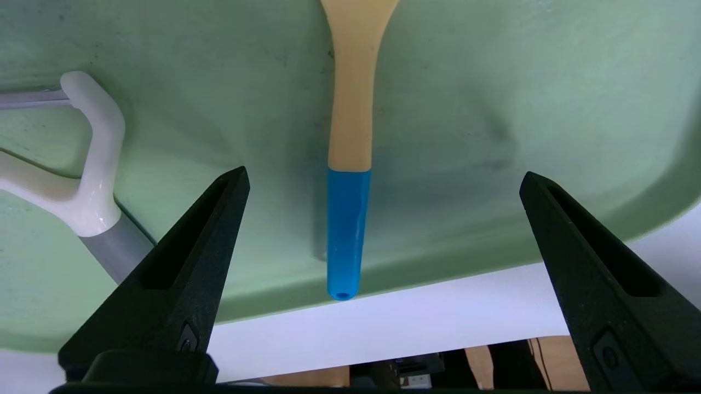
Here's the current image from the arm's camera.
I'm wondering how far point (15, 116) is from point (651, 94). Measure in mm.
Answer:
About 202 mm
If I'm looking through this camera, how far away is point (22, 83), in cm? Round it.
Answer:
About 10 cm
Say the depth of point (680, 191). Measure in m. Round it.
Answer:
About 0.13 m
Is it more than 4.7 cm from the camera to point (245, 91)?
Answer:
Yep
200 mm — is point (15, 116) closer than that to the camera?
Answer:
Yep
